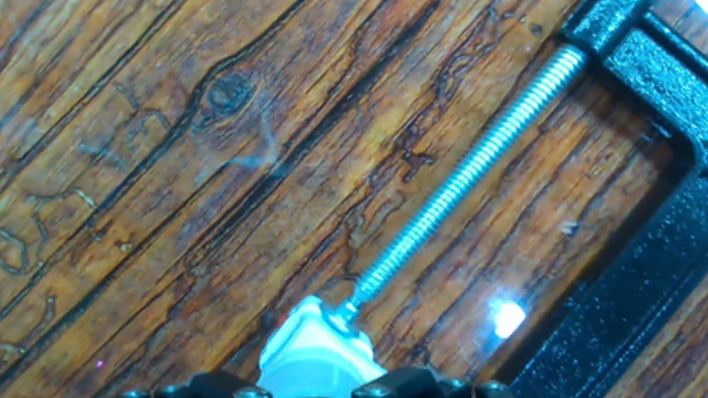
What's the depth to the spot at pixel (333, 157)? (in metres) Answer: 0.334
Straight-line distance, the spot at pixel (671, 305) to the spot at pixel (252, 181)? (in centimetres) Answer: 22.0
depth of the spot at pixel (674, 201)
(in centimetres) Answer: 32.8
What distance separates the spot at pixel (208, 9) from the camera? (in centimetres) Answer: 32.6
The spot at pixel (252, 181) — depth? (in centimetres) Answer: 33.3
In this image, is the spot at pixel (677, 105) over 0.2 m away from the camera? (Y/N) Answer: Y
